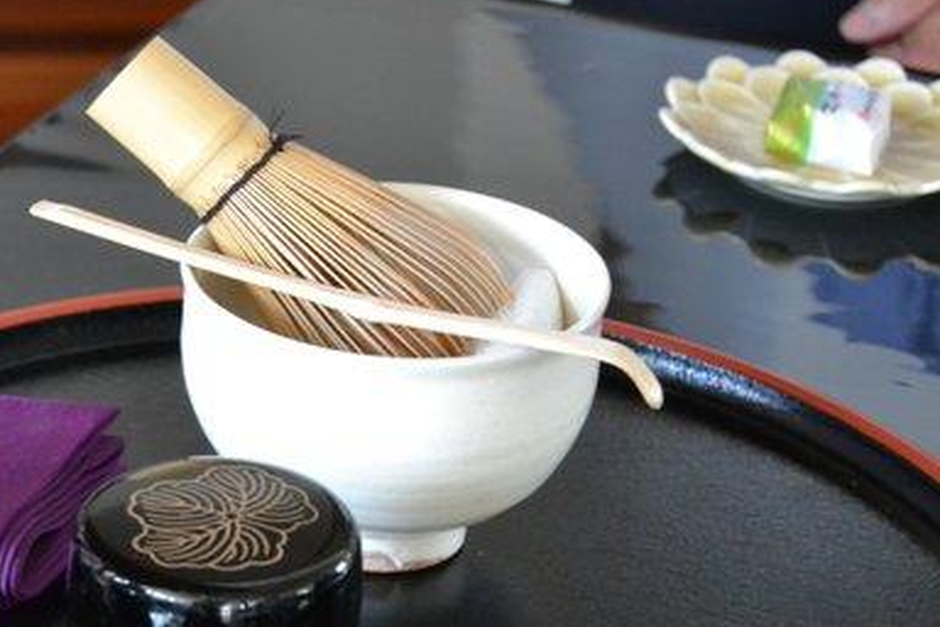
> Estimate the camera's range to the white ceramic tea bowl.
75.4 centimetres
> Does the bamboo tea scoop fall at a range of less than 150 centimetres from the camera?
yes
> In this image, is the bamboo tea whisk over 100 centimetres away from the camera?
no
